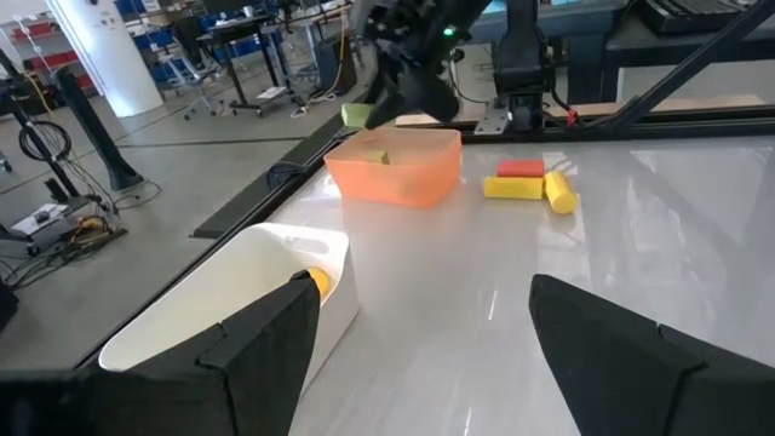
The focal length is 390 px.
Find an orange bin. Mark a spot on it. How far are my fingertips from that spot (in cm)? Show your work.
Where the fingertips would meet: at (427, 290), depth ≈ 11.0 cm
Orange bin: at (409, 182), depth ≈ 55.8 cm
Ahead = object depth - fingertip depth = 55.8 - 11.0 = 44.8 cm
Right of the fingertips ≈ 1.7 cm
Down from the fingertips ≈ -7.5 cm
Straight-line distance = sqrt(ahead^2 + right^2 + down^2) = sqrt(44.8^2 + 1.7^2 + (-7.5)^2) = 45.5 cm
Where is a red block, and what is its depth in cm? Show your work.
Position in the image: (512, 168)
Edge pixels: (497, 168), (543, 168)
Size in pixels = 543 - 497 = 46 px
True size ≈ 6.2 cm
Depth = focal length * true size / size in pixels = 390 * 6.2 / 46 = 52.6 cm
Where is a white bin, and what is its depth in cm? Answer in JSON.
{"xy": [273, 250], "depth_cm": 44.6}
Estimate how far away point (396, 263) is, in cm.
47.4
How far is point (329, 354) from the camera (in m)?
0.373
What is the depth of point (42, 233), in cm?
285.9
